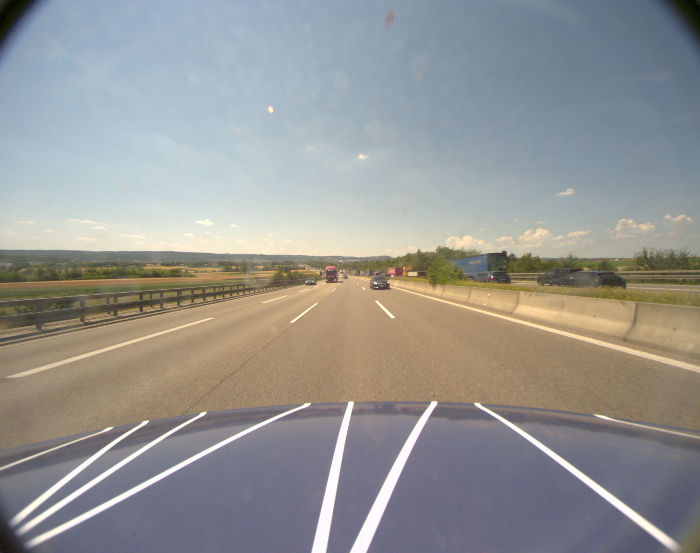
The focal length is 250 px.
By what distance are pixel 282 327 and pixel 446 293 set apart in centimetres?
1037

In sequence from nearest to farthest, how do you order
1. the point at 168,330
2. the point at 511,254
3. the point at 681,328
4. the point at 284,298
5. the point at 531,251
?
the point at 681,328, the point at 168,330, the point at 284,298, the point at 511,254, the point at 531,251

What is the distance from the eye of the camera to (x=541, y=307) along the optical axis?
7.46 m

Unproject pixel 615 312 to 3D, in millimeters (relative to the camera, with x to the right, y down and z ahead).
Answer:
(5777, 729, 5371)

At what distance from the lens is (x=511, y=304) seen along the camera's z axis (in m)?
8.81

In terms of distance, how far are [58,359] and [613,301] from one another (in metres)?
13.9

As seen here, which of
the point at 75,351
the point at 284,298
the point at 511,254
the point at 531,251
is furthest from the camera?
the point at 531,251

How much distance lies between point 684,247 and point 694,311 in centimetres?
2768

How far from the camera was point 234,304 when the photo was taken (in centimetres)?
1681

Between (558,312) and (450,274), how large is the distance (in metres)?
9.59

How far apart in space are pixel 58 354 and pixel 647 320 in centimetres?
1330

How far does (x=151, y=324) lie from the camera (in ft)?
33.0

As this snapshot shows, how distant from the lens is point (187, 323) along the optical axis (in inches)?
396

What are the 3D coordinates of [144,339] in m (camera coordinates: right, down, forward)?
(-6.25, 1.82, 7.43)

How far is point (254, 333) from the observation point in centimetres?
760

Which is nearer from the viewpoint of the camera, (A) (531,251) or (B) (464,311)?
(B) (464,311)

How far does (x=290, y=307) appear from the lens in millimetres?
14052

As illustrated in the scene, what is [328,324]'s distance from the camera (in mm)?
8757

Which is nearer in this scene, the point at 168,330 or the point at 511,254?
the point at 168,330

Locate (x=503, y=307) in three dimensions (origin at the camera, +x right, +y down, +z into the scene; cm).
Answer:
(574, 106, 927)

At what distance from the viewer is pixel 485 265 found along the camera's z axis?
32.2 m

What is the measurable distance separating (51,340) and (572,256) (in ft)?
157
